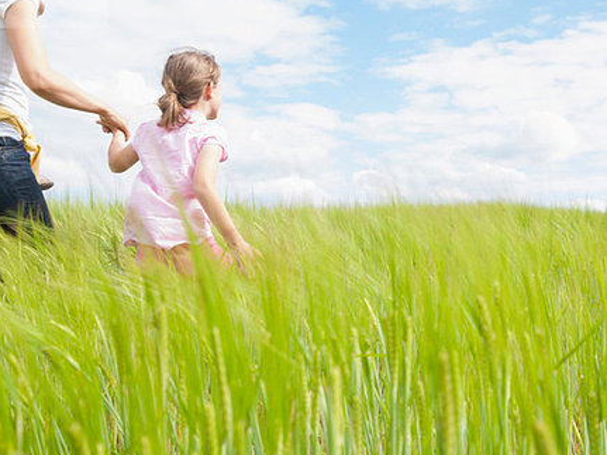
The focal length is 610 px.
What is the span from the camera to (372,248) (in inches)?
94.1

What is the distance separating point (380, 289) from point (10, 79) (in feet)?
5.77

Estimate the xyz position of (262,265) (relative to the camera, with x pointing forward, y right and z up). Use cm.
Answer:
(81, -5, -5)

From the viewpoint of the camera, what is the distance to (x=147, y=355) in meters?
0.75

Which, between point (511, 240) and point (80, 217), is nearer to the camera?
point (511, 240)

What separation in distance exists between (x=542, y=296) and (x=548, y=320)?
6 cm

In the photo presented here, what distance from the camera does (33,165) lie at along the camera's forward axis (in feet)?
8.29

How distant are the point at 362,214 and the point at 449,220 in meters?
1.65

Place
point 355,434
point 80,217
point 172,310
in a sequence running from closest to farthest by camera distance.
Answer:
point 355,434 → point 172,310 → point 80,217

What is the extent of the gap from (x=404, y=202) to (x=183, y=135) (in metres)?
1.10

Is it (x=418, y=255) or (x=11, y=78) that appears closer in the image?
(x=418, y=255)

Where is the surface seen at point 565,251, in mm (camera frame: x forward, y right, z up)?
(2156, 927, -85)

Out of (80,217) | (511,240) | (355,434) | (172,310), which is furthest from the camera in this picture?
(80,217)

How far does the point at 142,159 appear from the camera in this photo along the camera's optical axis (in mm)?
2389

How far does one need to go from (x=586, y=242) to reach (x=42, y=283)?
1870 millimetres

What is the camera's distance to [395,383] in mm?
825

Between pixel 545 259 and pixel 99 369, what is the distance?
1.47 m

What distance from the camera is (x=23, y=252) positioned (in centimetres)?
210

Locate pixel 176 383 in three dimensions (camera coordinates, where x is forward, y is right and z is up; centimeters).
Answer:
(93, -19, -23)

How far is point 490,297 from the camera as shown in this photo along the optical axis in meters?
0.83

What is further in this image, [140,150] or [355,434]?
[140,150]

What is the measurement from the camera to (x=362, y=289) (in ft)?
4.09

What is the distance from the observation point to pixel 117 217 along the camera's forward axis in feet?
11.8
